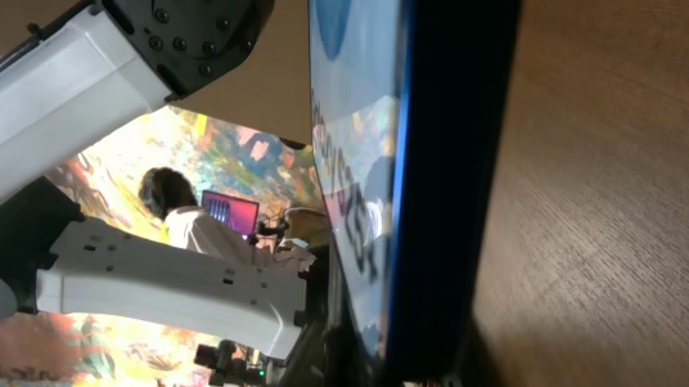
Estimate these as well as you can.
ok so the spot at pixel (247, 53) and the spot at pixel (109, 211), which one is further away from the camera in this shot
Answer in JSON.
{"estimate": "spot at pixel (109, 211)"}
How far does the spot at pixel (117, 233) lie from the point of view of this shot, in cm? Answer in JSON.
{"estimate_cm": 34.3}
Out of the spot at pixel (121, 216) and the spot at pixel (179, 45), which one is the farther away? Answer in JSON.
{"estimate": "spot at pixel (121, 216)"}
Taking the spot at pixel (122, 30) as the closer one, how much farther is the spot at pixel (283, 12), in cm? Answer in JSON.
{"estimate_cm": 56.2}
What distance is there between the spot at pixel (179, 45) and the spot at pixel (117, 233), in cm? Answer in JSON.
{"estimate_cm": 20.4}
